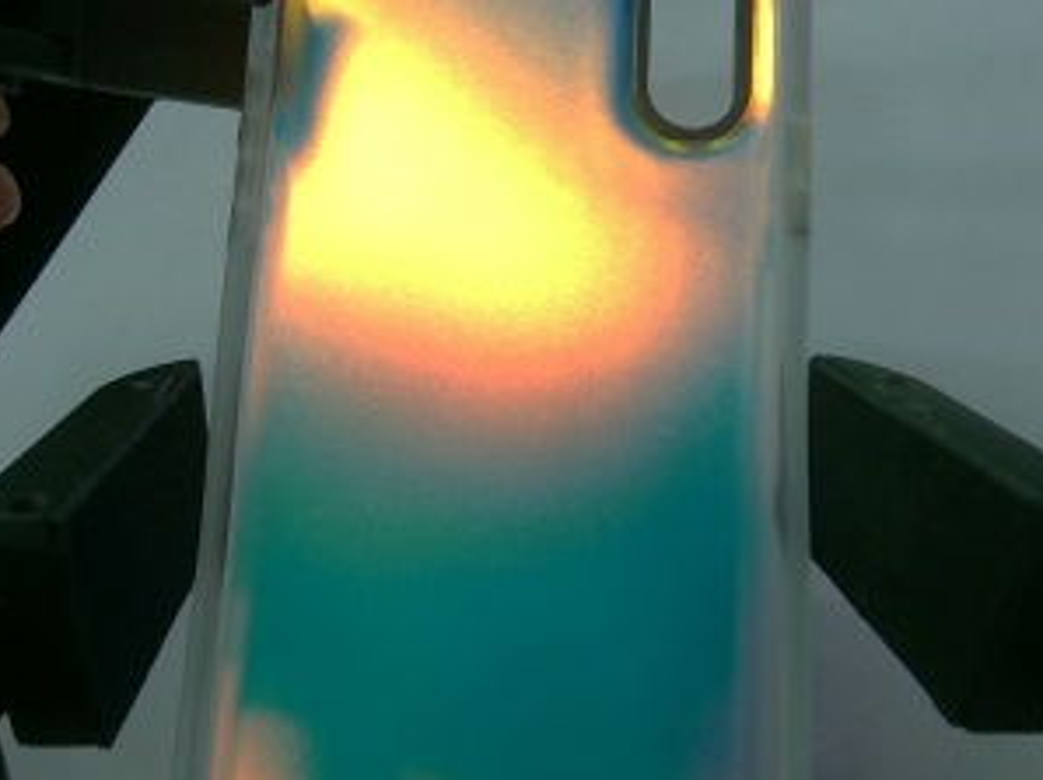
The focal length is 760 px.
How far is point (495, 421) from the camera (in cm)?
8.3
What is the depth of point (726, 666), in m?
0.079
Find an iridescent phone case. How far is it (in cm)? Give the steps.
Position in the image: (495, 641)
Endpoints: (215, 419), (796, 419)
Size in the image = 796 − 215 = 581 px
Physical size ≈ 6.5 cm
Distance from the camera = focal length × physical size / size in the image = 760 × 6.5 / 581 = 8.5 cm
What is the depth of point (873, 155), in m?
0.173
